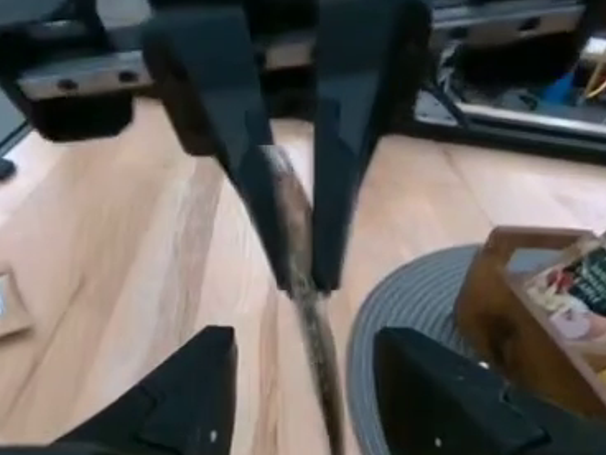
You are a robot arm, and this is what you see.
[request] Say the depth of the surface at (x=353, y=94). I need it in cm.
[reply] 14.2 cm
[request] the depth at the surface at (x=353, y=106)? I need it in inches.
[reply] 5.6 in
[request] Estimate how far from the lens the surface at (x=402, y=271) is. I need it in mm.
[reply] 387 mm
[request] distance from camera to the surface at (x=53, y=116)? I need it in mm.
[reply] 181 mm
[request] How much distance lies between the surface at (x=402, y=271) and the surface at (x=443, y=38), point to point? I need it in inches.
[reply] 9.5 in
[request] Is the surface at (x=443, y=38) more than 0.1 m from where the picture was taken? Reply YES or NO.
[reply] YES
